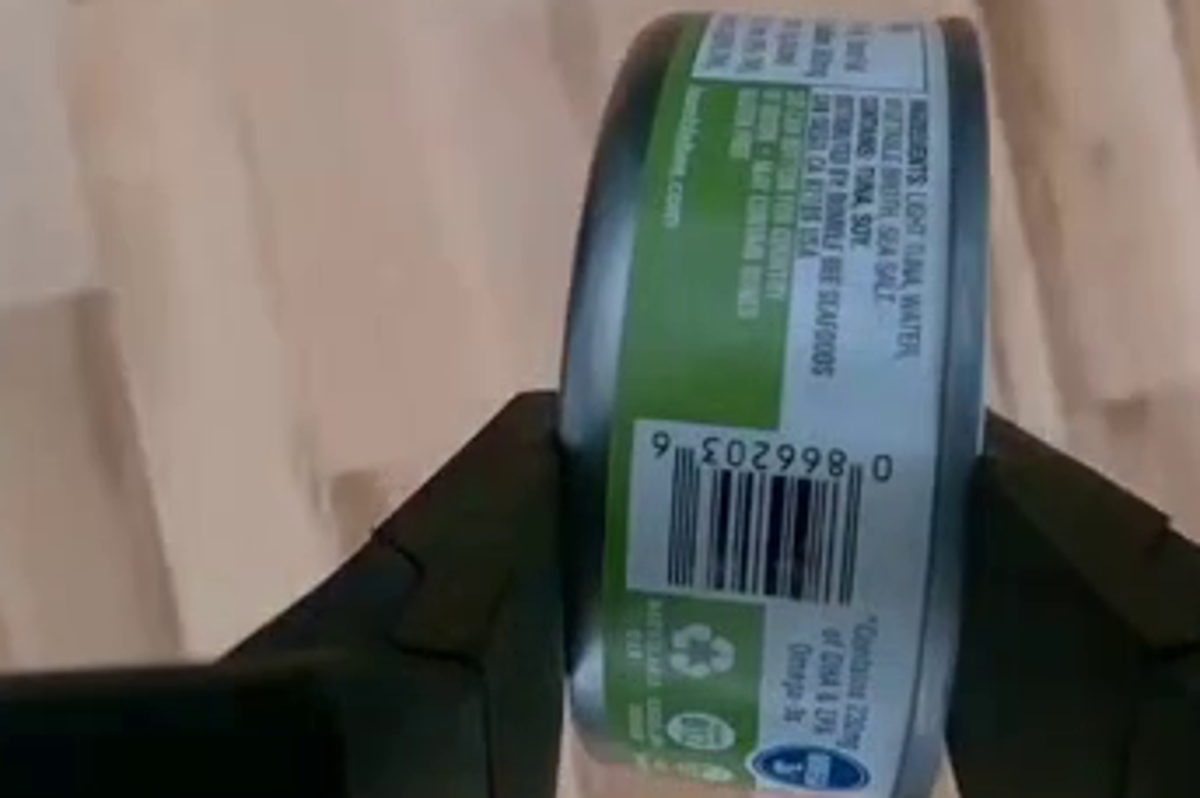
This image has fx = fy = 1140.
The distance between the camera and the silver-lidded tin comes out to 87 mm.
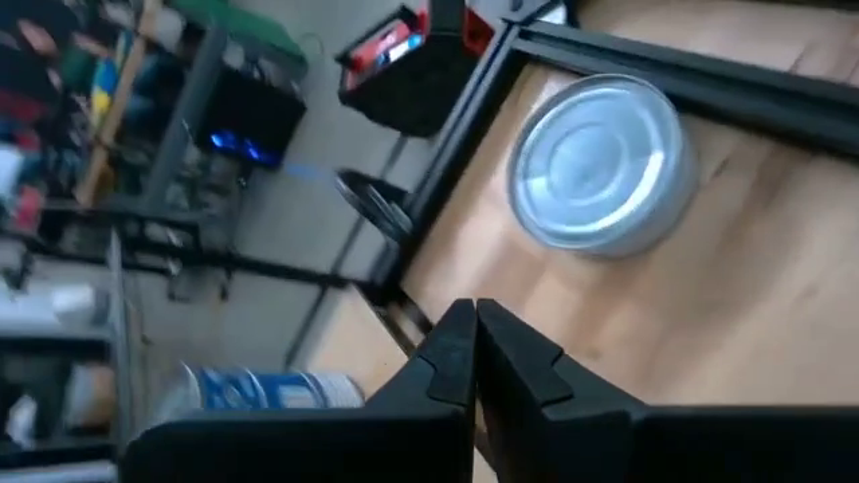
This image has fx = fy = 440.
The distance between the camera and the silver-lidded tin at x=604, y=167 comes out to 201 mm.
